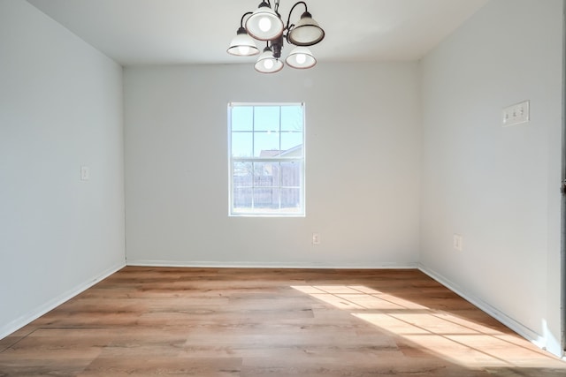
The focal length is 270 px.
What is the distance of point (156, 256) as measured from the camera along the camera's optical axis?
3254 mm

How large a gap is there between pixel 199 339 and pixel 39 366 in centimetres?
87

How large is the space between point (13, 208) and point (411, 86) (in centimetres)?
385

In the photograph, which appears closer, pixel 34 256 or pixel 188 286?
pixel 34 256

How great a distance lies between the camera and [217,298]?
2381 mm

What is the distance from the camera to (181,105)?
3.17 m

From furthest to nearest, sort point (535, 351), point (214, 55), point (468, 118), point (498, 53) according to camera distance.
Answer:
point (214, 55) > point (468, 118) > point (498, 53) > point (535, 351)

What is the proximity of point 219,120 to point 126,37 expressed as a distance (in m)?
1.16

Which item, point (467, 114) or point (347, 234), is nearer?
point (467, 114)

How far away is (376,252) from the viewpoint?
317cm

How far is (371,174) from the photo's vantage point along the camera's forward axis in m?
3.15

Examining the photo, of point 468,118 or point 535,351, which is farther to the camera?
point 468,118

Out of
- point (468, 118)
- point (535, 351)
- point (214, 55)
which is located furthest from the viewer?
point (214, 55)

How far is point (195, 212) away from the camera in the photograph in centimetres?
321

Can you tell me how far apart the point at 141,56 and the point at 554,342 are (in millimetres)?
4188

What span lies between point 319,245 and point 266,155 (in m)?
1.24

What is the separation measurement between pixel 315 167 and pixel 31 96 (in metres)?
2.59

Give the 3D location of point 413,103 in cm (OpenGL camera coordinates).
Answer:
(152, 99, -312)

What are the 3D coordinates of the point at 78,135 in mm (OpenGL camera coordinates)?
(-1927, 499, -2523)

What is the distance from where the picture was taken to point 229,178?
322 centimetres

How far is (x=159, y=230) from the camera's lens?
3.24 meters

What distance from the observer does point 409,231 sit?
3.16 m

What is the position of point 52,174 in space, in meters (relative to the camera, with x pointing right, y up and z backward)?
(-1.92, 0.12, -2.24)
